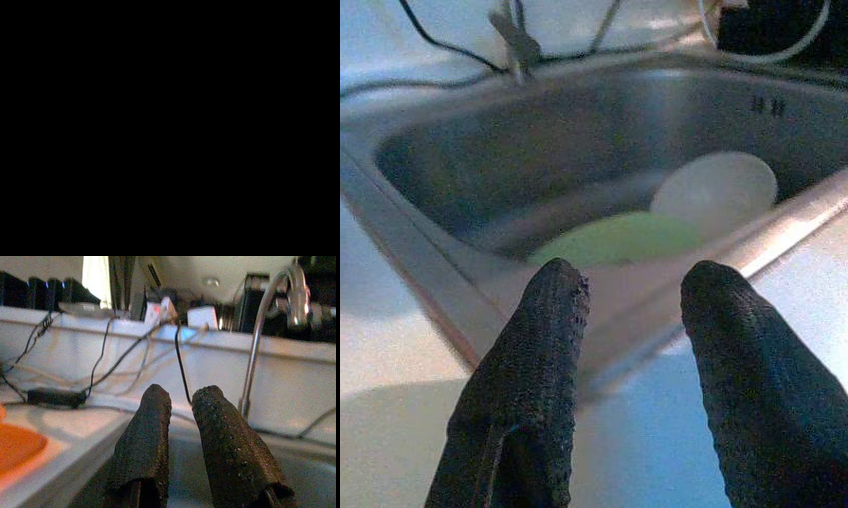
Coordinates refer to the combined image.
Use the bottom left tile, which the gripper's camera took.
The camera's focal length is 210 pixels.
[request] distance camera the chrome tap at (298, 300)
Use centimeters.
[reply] 27.2 cm
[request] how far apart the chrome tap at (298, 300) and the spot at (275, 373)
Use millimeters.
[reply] 273 mm
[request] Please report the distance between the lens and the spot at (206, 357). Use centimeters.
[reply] 52.8 cm
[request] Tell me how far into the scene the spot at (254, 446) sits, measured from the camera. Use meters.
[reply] 0.063 m
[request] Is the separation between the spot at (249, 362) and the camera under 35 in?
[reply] Yes
